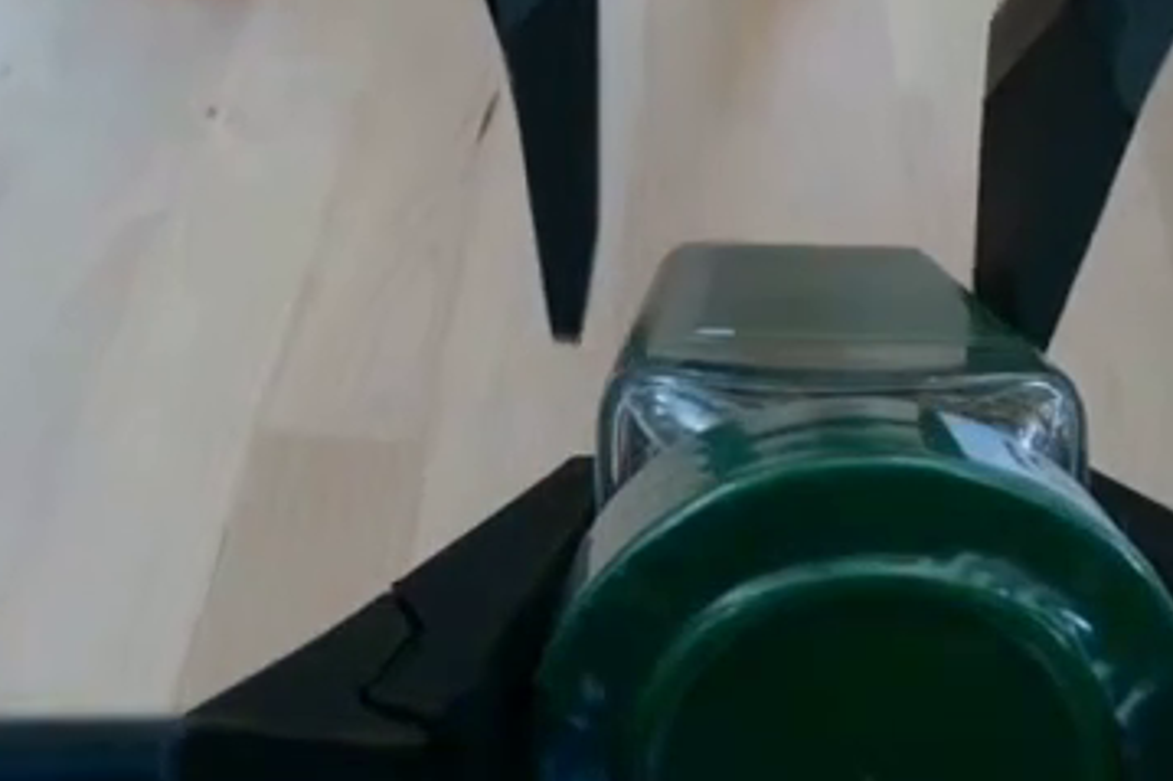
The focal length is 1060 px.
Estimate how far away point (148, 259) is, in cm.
31.3
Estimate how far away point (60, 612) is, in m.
0.254
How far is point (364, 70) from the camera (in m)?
0.367
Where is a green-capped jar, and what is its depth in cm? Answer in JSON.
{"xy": [877, 687], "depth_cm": 6.2}
